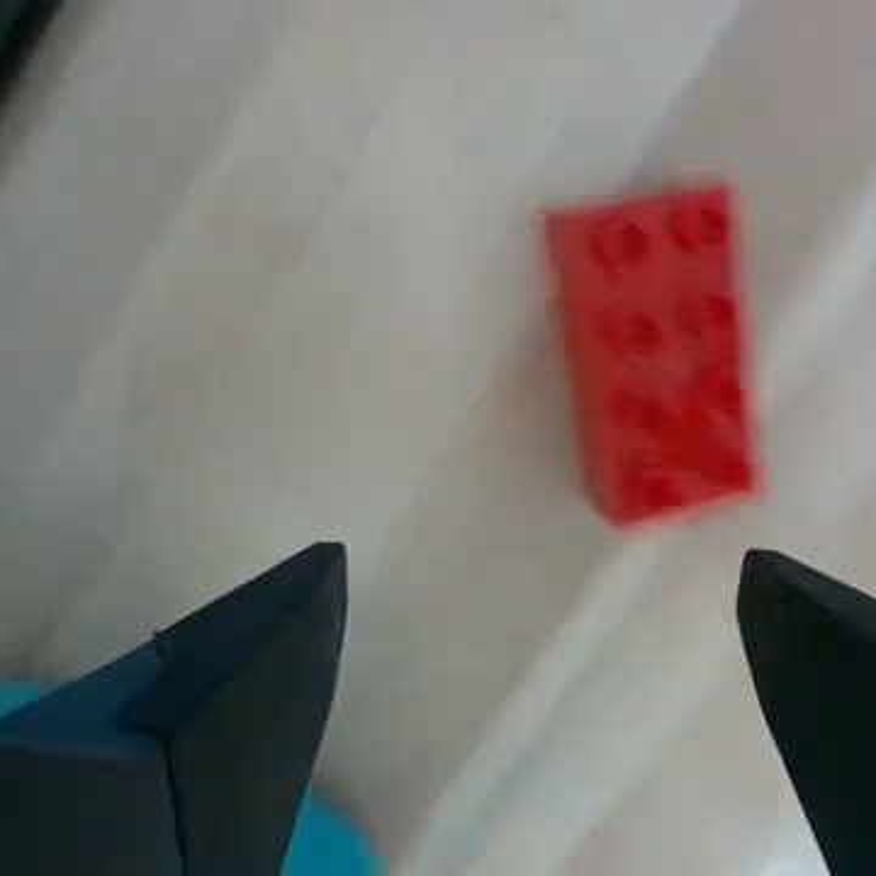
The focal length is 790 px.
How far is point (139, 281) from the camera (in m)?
0.145
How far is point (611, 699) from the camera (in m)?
0.189
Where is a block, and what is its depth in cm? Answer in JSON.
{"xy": [655, 349], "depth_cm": 15.2}
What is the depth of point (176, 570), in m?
0.159
